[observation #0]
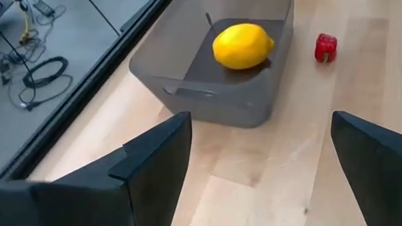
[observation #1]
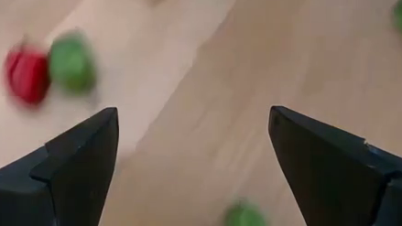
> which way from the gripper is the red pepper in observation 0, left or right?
Right
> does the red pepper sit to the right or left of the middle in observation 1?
Left
